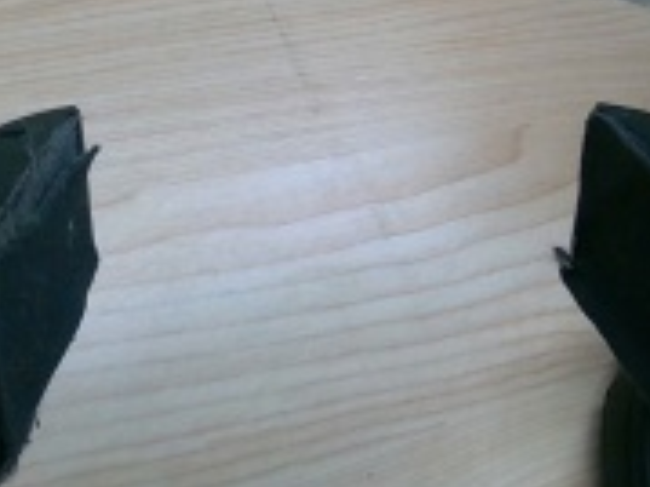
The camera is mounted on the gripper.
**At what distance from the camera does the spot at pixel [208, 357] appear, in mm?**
about 205 mm

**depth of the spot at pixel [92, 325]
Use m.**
about 0.201 m

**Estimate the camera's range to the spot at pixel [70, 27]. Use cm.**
about 24.7 cm

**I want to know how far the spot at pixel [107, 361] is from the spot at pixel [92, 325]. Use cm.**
about 1.1 cm

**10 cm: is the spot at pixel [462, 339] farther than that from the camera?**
yes

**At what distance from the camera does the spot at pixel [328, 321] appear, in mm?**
about 218 mm

